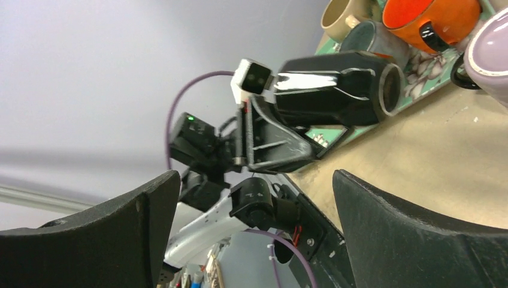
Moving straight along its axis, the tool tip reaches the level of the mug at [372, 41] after 27 cm.
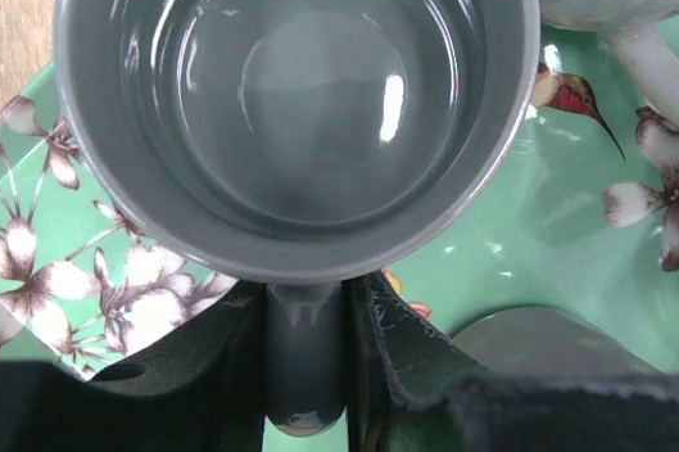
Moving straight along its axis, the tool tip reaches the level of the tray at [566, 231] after 4 cm.
